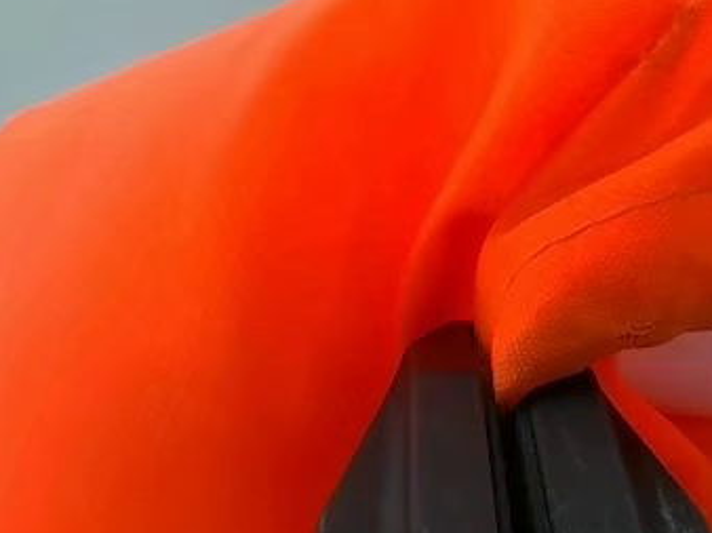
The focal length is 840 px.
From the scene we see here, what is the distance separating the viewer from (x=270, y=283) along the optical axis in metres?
0.10

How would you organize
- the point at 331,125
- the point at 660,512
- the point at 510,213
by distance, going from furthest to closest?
the point at 331,125 → the point at 510,213 → the point at 660,512

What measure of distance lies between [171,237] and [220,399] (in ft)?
0.08

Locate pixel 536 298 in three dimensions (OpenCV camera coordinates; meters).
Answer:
(0.017, 0.003, 0.076)

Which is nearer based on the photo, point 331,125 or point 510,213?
point 510,213

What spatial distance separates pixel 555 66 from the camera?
9.3 centimetres

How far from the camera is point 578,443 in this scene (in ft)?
0.22

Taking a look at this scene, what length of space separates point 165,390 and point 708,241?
61 mm

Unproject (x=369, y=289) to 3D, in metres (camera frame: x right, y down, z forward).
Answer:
(0.002, 0.003, 0.101)

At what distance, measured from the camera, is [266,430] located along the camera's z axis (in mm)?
95

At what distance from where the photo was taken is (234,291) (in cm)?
10.0

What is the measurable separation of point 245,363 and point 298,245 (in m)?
0.02

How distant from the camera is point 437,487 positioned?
0.211 feet

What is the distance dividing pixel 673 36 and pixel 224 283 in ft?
0.19

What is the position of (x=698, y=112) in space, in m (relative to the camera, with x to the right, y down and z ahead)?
(0.036, -0.016, 0.085)

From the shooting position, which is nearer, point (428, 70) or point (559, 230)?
point (559, 230)

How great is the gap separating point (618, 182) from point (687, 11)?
0.02 m

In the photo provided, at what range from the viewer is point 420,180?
105 mm

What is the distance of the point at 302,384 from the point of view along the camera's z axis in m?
0.10

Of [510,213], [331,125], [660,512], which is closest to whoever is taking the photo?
[660,512]

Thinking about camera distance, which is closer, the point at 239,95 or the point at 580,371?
the point at 580,371

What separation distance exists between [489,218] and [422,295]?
0.01m

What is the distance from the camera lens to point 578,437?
67mm
